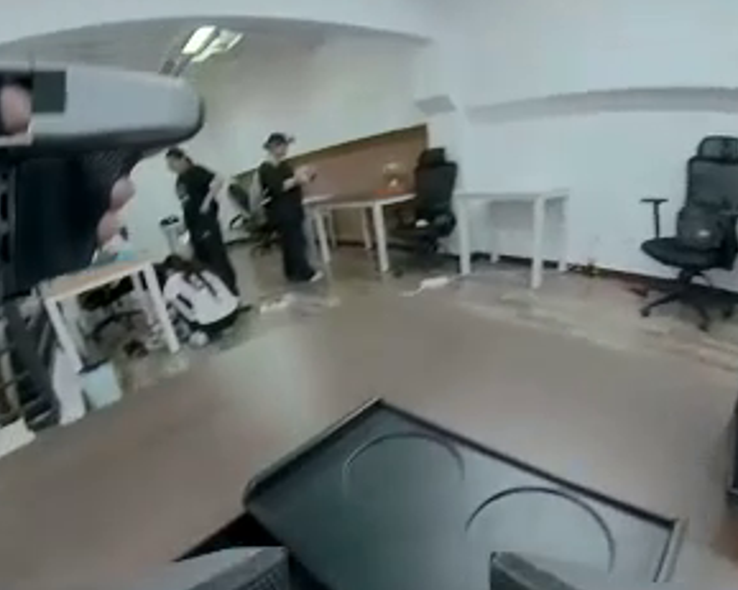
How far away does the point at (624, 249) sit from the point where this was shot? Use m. about 3.162 m
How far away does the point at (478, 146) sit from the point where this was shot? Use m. about 4.016 m
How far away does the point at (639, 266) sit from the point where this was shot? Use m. about 3.096 m
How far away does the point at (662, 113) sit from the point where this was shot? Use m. about 2.597 m
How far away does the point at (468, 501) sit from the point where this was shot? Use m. about 0.215 m
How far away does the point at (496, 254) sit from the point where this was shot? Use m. about 4.287 m
